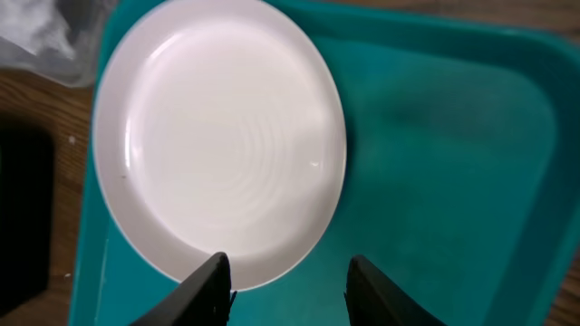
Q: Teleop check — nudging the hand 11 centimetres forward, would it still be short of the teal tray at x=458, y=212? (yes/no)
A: no
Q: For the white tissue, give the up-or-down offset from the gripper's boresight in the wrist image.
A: up: 7.4 centimetres
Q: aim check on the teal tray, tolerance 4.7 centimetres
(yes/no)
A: no
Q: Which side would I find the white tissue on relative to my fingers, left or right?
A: left
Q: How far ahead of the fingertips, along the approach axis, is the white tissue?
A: 16.6 centimetres
